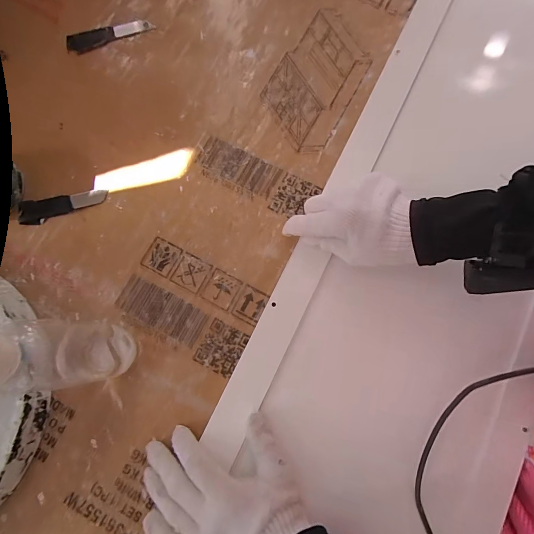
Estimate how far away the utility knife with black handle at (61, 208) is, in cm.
40.6
